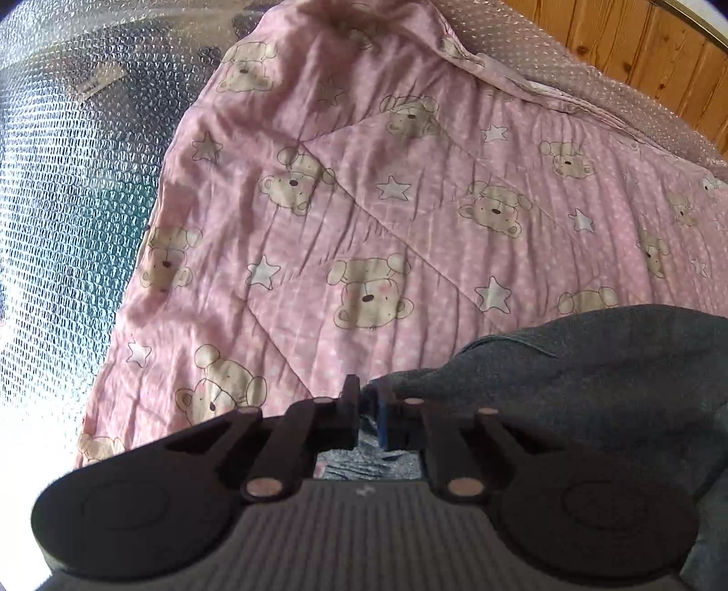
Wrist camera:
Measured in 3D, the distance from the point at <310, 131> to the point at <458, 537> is 303 mm.
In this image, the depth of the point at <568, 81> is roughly 250 mm.
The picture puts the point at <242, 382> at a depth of 214 mm.
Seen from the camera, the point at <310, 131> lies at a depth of 268 mm.
